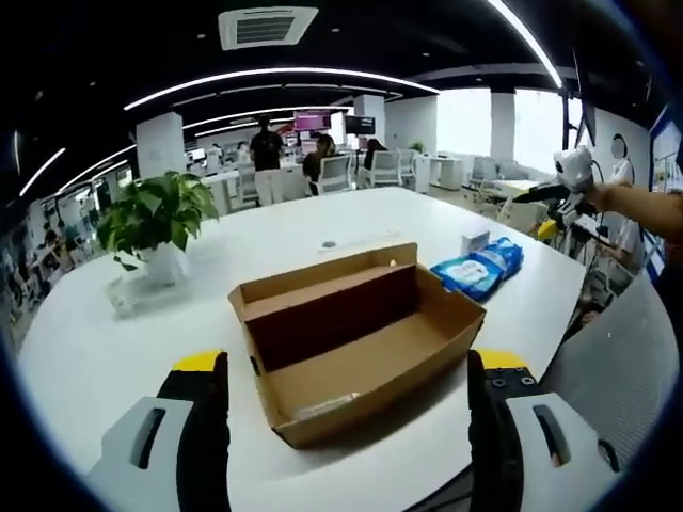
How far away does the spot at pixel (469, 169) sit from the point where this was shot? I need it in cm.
approx. 442.5 centimeters
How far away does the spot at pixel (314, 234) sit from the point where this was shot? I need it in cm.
approx. 72.9 centimeters
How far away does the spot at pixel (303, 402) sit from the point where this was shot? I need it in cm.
approx. 24.3 centimeters
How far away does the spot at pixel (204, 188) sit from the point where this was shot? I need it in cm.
approx. 52.4 centimeters
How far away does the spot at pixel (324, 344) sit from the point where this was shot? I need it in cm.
approx. 32.9 centimeters
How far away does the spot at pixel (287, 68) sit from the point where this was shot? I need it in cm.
approx. 298.6 centimeters
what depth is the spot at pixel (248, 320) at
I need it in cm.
approx. 26.1 centimeters
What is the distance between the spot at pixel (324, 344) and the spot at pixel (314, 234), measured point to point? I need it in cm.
approx. 45.6 centimeters
